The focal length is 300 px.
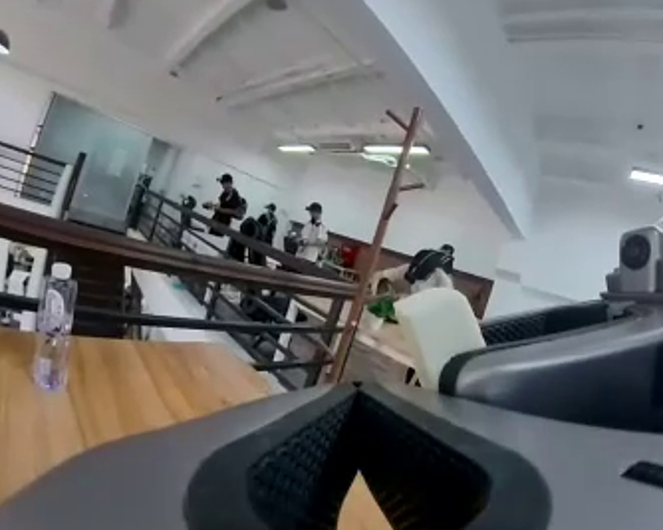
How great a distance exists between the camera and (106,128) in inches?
167.27

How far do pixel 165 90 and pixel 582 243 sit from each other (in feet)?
22.78

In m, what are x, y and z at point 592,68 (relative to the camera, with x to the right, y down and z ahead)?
(2.233, -1.663, 1.699)

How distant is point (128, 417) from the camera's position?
45.7cm

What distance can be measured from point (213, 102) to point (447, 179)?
14.868 ft

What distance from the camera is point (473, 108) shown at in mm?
1705

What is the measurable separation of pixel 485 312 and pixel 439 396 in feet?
14.30

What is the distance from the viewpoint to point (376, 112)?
3.96 metres

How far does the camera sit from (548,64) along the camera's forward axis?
191.4 cm

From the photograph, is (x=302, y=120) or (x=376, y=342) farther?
(x=302, y=120)

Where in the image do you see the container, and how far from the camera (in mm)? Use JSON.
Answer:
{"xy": [439, 322], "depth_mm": 94}

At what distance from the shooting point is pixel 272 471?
69mm

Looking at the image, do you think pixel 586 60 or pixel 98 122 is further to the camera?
pixel 98 122

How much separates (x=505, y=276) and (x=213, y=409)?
4118 millimetres

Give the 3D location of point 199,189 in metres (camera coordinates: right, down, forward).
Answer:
(-2.493, -1.380, 5.310)

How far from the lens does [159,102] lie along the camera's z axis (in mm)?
4483

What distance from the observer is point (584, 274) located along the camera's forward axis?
306.2 centimetres

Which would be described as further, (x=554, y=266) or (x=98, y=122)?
(x=98, y=122)
